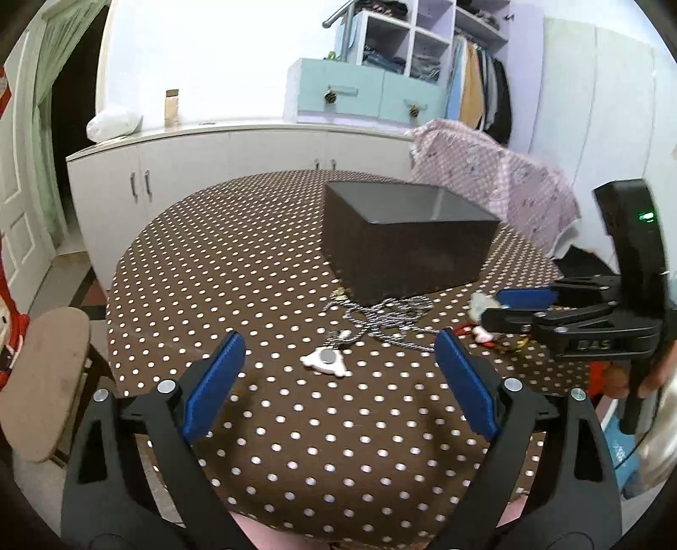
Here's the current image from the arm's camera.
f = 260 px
Prompt: Where along the depth axis is the spot at column 231, row 80, counting from the camera? Give it in centimetres. Round it.
Response: 101 cm

Prompt: Is the spot at column 296, row 87 less than 200 cm out from the lens? (yes/no)
Response: yes

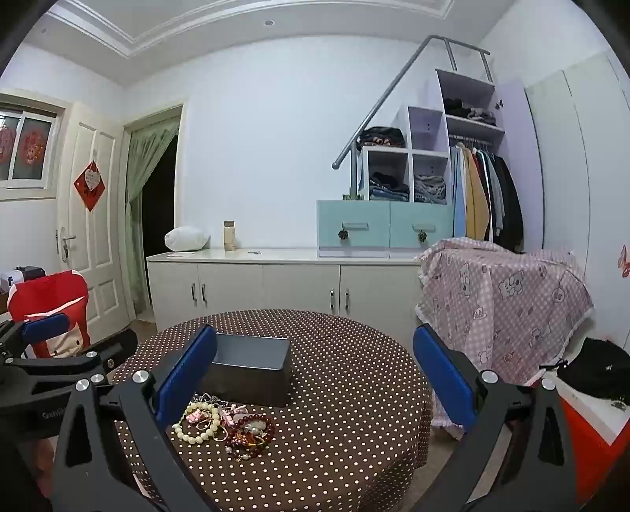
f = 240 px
Prompt: Where along the depth axis is the spot at column 369, row 138, counting from the camera? Give it in centimetres. Round it.
Response: 119 cm

Prompt: Is the spot at column 284, row 460 less than 8.7 cm out from the lens? (yes/no)
Response: no

